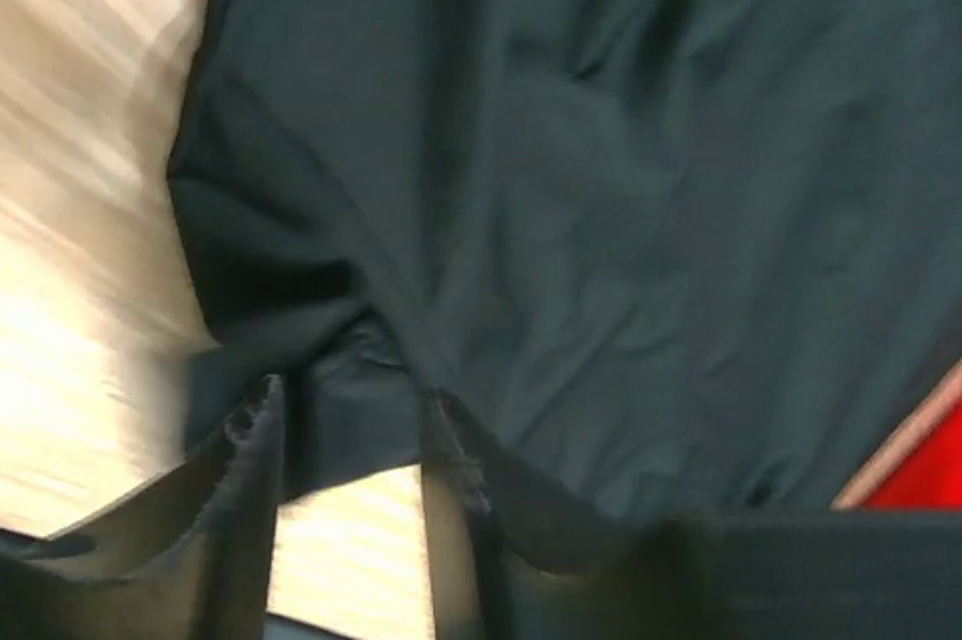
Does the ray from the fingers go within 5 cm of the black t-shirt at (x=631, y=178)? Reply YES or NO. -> NO
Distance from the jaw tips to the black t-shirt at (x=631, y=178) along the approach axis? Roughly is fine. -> 11 cm
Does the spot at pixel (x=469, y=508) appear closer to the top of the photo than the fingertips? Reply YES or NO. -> NO
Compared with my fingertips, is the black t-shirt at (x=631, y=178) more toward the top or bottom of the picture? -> top
